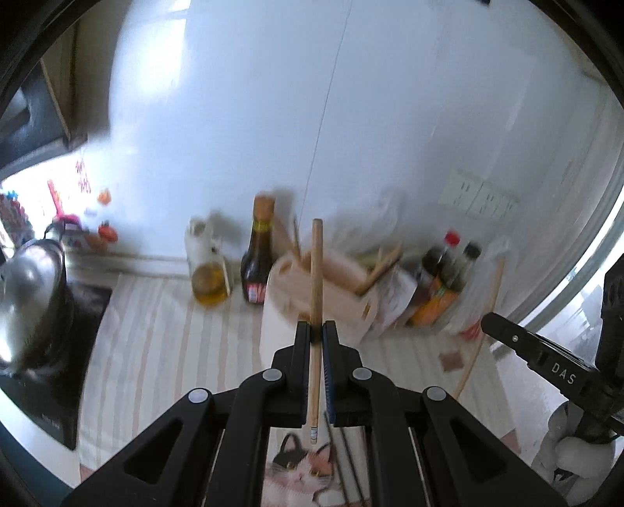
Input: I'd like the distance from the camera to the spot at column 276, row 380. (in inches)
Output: Somewhere near 2.8 inches.
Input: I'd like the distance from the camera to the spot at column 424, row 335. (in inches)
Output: Somewhere near 20.3 inches.
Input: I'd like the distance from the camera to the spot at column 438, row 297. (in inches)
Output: Somewhere near 17.0 inches.
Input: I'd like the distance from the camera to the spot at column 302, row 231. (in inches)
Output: Somewhere near 17.8 inches.
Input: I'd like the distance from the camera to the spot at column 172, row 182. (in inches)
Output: Somewhere near 13.6 inches.
